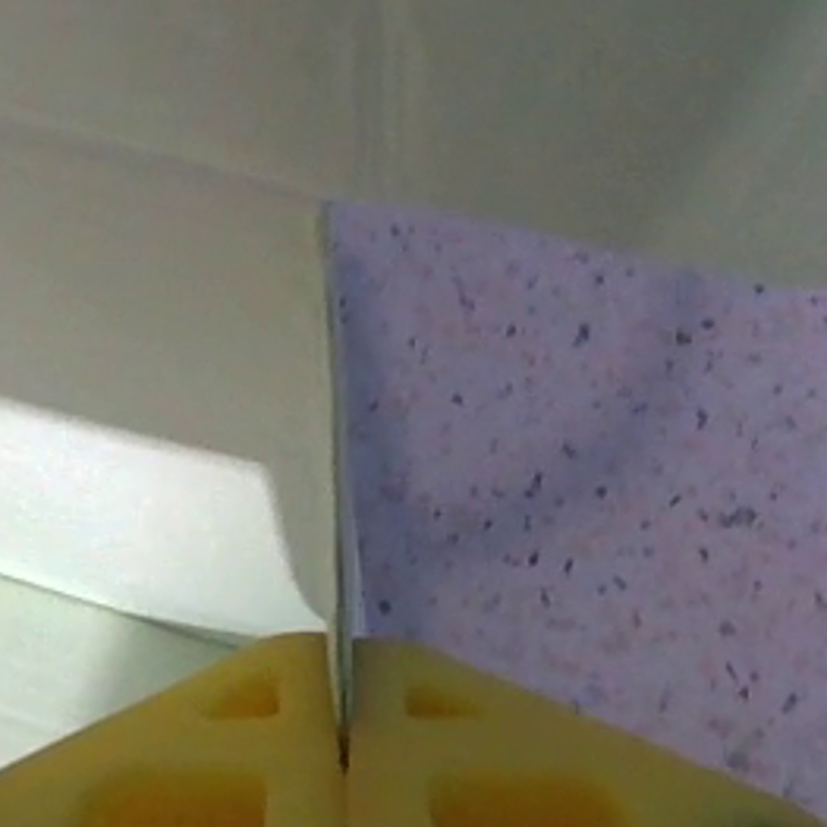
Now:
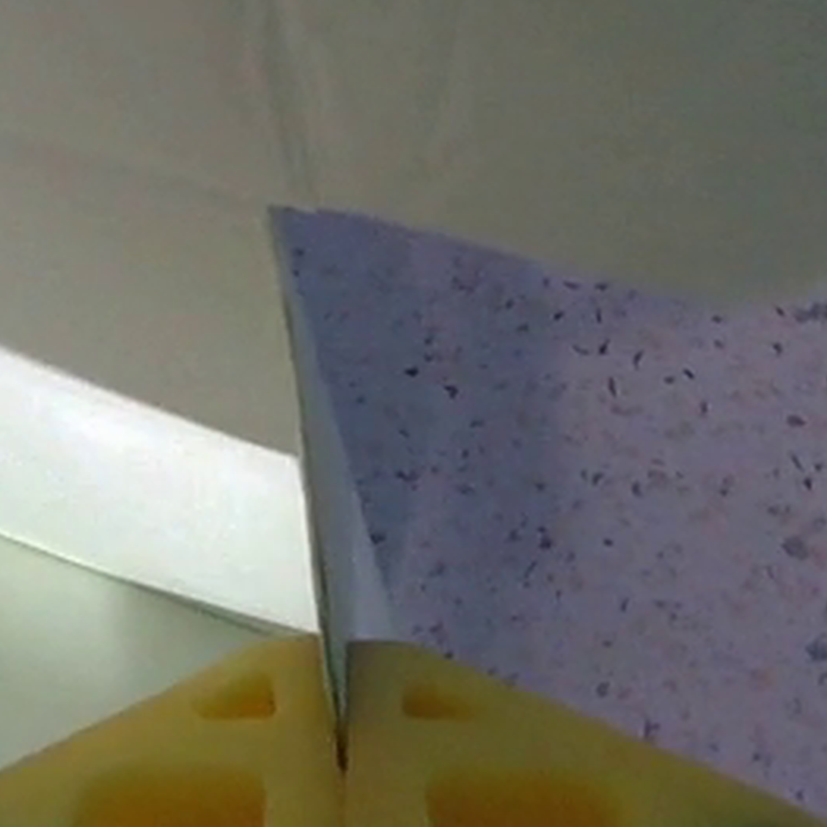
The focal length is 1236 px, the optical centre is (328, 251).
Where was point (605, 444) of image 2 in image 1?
[541, 660]
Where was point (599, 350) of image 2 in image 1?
[530, 560]
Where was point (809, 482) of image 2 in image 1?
[745, 693]
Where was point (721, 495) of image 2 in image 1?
[660, 709]
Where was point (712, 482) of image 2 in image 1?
[650, 696]
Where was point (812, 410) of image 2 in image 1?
[743, 617]
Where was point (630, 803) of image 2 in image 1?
on the gripper
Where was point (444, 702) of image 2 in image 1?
on the gripper
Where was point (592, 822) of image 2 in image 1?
on the gripper
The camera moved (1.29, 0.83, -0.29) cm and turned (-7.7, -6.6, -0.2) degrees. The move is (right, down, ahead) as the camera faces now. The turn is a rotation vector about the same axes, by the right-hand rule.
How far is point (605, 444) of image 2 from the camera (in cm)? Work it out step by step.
In image 1: (541, 660)
Lens distortion: small
Without the rotation = (541, 660) rotated by (7.7, 6.6, 0.2) degrees = (680, 492)
Disparity in x = 680 − 605 = 75 px
Pixels from centre = 680 − 328 = 352 px
Depth = (focal length × move right − pixels from centre × move ahead) ÷ disparity = (1236 × 1.29 − 352 × (-0.29)) ÷ 75 = (1594.44 − (-102.08)) ÷ 75 = 1696.52 ÷ 75 = 22.6 cm
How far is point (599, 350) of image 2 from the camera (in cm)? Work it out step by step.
In image 1: (530, 560)
Lens distortion: small
Without the rotation = (530, 560) rotated by (7.7, 6.6, 0.2) degrees = (672, 395)
Disparity in x = 672 − 599 = 73 px
Pixels from centre = 672 − 328 = 344 px
Depth = (focal length × move right − pixels from centre × move ahead) ÷ disparity = (1236 × 1.29 − 344 × (-0.29)) ÷ 73 = (1594.44 − (-99.76)) ÷ 73 = 1694.2 ÷ 73 = 23.2 cm
